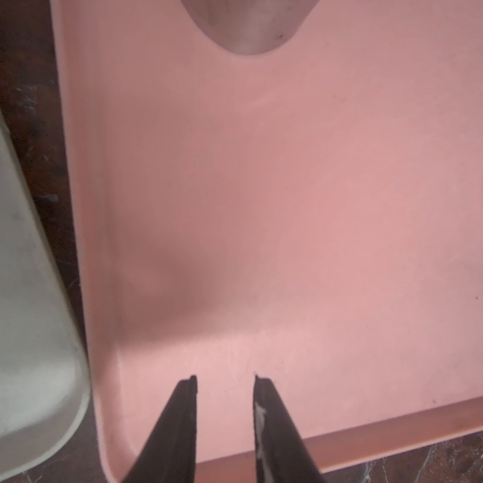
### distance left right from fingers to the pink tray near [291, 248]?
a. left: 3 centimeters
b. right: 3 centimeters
b. right: 3 centimeters

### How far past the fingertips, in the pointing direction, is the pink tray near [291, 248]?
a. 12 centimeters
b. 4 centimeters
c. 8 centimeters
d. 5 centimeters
d. 5 centimeters

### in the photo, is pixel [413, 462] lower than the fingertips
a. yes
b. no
a. yes

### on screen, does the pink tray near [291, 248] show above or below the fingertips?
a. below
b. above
b. above

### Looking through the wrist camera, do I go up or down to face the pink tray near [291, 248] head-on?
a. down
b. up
b. up

